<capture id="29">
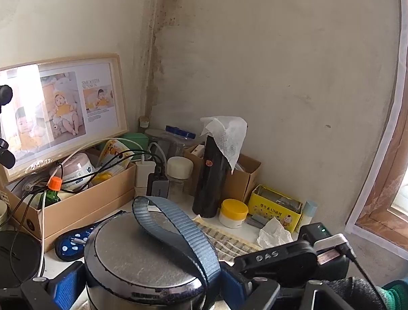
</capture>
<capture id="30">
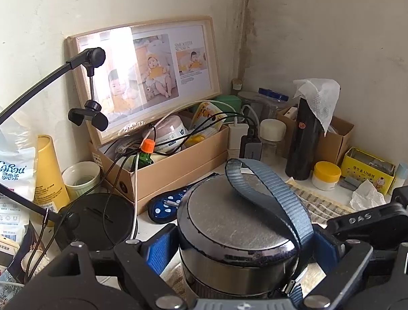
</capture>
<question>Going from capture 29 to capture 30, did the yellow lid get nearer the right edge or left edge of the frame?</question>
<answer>right edge</answer>
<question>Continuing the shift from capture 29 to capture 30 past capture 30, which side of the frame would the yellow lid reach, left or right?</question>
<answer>right</answer>
